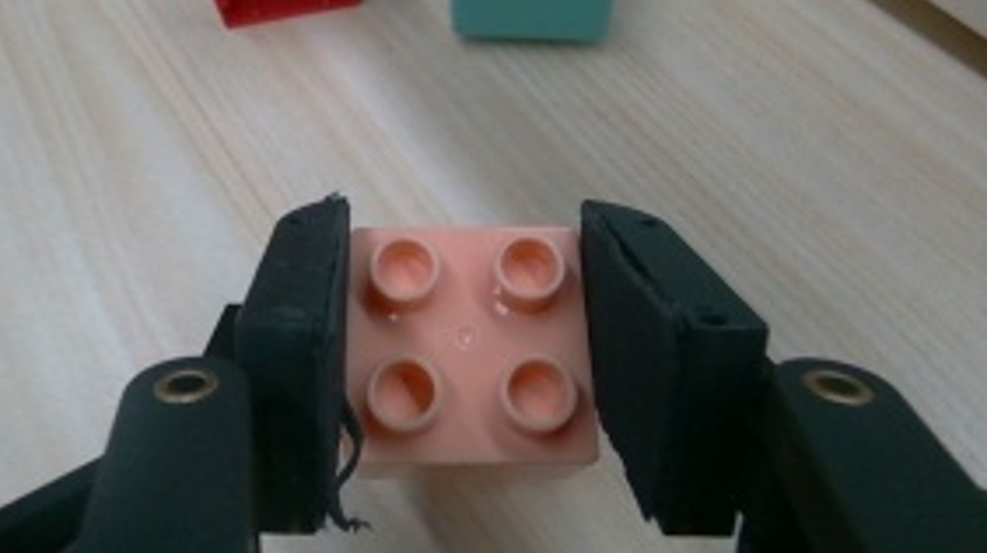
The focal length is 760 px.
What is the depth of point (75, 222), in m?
0.153
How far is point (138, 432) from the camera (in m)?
0.062
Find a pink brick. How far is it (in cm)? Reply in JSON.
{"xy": [467, 348], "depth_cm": 9.5}
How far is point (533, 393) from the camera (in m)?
0.093
